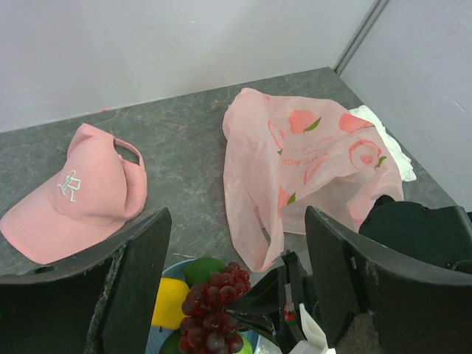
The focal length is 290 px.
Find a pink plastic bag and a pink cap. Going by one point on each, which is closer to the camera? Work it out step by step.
Pink plastic bag: pixel (299, 153), depth ≈ 62.8 cm
Pink cap: pixel (85, 202), depth ≈ 46.1 cm
Compare the depths: 46.1 < 62.8
Answer: pink cap
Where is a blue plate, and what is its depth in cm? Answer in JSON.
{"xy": [156, 339], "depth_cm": 42.5}
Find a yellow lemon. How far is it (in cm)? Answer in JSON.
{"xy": [167, 316], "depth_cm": 40.9}
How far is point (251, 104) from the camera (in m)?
0.599
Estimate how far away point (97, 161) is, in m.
0.479
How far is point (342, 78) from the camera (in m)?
1.034
